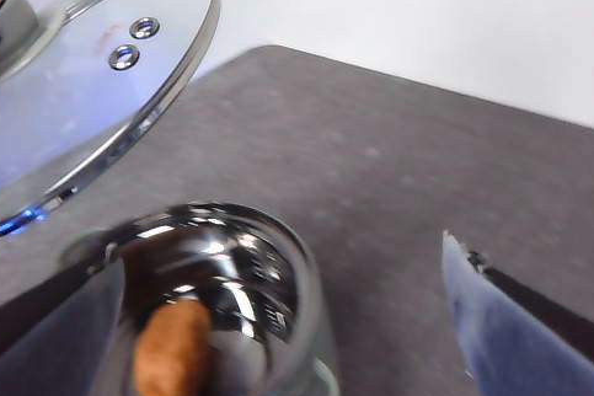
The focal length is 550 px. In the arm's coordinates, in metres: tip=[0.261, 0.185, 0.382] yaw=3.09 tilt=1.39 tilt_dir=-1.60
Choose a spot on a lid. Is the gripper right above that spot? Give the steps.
Lid: pixel (69, 95)
Spot straight below the gripper: below the image
Error right in the image: about -0.112 m
Error up in the image: about 0.153 m
Image right, in the arm's axes = (cos(yaw), sin(yaw)) = (cos(3.09), sin(3.09)) = (-0.999, 0.052)
Image up, in the arm's axes = (-sin(yaw), cos(yaw)) = (-0.052, -0.999)
Move = error right * image right + error up * image up = -0.112 * (-0.999, 0.052) + 0.153 * (-0.052, -0.999) = (0.104, -0.159) m
New position = tip + move = (0.261, 0.185) + (0.104, -0.159) = (0.365, 0.026) m
Length of the move = sqrt(0.104^2 + (-0.159)^2) = 0.190 m
Lined up (within 0.02 m)? 0.190 >= 0.02, so no
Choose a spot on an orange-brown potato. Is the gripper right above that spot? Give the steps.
Orange-brown potato: pixel (172, 353)
Spot straight below the gripper: below the image
Error right in the image: about -0.112 m
Error up in the image: about 0.187 m
Image right, in the arm's axes = (cos(yaw), sin(yaw)) = (cos(3.09), sin(3.09)) = (-0.999, 0.052)
Image up, in the arm's axes = (-sin(yaw), cos(yaw)) = (-0.052, -0.999)
Move = error right * image right + error up * image up = -0.112 * (-0.999, 0.052) + 0.187 * (-0.052, -0.999) = (0.102, -0.193) m
New position = tip + move = (0.261, 0.185) + (0.102, -0.193) = (0.363, -0.008) m
Length of the move = sqrt(0.102^2 + (-0.193)^2) = 0.218 m
Lined up (within 0.02 m)? 0.218 >= 0.02, so no
